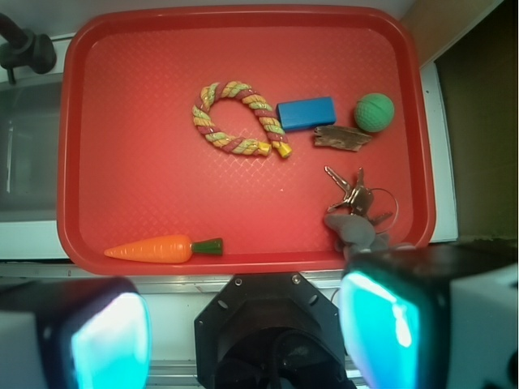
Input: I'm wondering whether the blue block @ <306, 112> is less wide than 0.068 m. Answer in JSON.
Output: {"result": true}
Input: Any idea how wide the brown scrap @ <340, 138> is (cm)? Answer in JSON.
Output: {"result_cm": 2.4}
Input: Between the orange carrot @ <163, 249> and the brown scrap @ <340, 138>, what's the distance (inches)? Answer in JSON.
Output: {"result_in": 8.7}
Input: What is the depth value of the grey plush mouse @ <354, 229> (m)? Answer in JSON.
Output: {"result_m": 0.253}
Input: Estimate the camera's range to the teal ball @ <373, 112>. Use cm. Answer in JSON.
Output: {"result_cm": 27.5}
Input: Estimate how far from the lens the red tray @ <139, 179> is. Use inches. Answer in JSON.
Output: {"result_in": 11.3}
